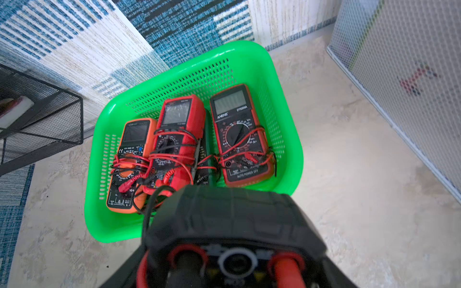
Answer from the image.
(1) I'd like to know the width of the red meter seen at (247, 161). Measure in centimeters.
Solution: About 9.0 centimeters
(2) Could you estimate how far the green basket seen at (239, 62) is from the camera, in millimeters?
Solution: About 304 millimeters
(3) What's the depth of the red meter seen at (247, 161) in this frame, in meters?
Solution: About 0.278 meters
